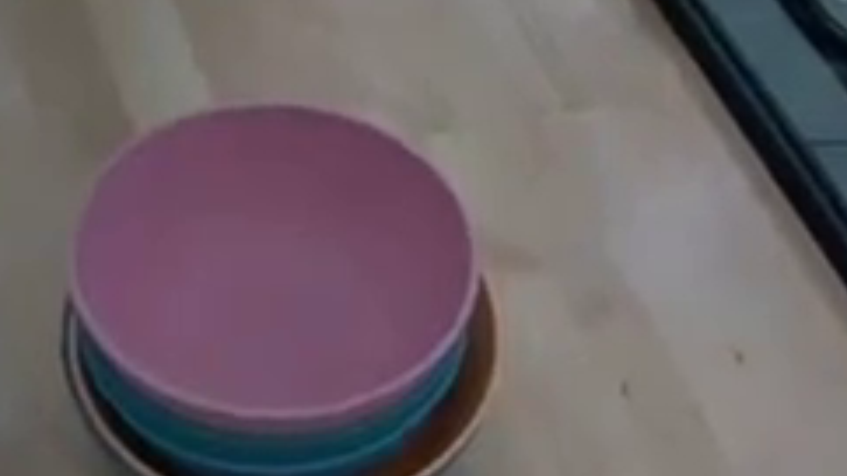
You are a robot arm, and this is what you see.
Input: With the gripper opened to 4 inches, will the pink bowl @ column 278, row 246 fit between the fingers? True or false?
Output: false
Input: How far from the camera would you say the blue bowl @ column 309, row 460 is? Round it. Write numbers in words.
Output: sixteen inches
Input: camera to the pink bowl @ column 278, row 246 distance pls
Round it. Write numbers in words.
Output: eighteen inches
